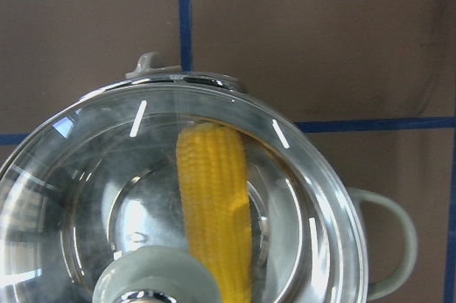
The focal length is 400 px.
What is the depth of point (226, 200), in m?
0.280
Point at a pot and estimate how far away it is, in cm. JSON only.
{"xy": [167, 200], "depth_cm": 33.3}
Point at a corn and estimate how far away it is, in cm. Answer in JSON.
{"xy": [209, 149], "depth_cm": 27.4}
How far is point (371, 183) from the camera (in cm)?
37.0
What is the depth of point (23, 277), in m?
0.268
